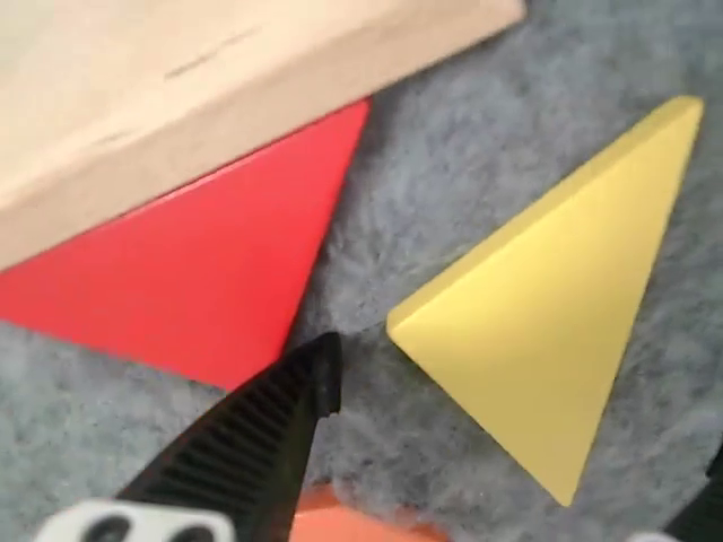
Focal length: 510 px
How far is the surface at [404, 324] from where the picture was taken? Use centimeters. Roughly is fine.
~11 centimeters
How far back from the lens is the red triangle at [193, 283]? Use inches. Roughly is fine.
~4 inches
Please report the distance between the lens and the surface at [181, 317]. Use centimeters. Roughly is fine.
~11 centimeters
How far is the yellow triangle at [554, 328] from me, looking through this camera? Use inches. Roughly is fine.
~4 inches
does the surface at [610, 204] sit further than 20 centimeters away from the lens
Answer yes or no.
No
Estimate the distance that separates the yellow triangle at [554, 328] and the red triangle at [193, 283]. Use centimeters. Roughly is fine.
~8 centimeters
